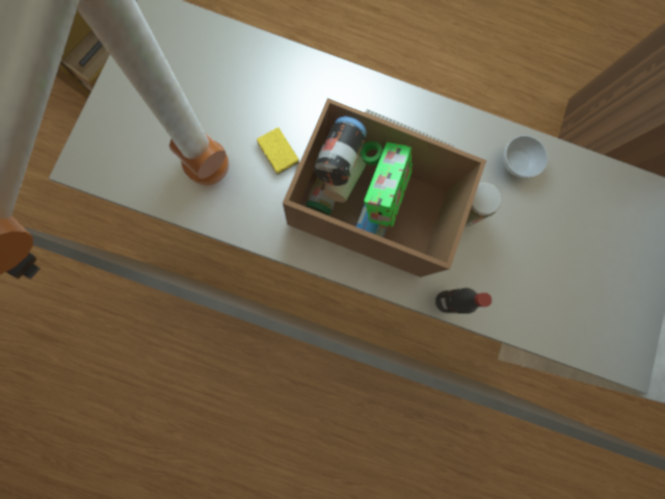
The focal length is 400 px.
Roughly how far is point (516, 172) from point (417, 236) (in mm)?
343

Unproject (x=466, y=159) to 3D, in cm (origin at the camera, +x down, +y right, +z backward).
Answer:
(-20.1, 29.9, -89.4)

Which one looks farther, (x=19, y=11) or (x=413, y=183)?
(x=413, y=183)

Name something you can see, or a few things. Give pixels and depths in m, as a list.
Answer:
- bottle (461, 300): 0.893 m
- jar (340, 152): 0.848 m
- bowl (525, 156): 1.125 m
- box (389, 184): 0.883 m

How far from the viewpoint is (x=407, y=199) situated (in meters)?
1.085

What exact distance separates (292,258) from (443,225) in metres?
0.393

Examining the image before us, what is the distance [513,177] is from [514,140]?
0.099 meters

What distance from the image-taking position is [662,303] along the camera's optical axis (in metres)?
1.093

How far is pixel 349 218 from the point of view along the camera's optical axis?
1066 mm

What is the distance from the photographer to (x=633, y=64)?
163.2cm

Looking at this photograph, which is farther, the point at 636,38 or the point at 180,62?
the point at 636,38

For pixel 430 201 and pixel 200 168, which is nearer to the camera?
pixel 200 168

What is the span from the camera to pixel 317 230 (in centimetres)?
97.3

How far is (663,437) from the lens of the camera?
73.43 inches

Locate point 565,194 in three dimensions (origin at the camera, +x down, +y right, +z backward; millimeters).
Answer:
(-153, 655, -1121)

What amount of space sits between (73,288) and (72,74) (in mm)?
917

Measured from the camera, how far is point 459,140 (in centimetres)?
112.4

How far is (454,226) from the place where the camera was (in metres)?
0.895
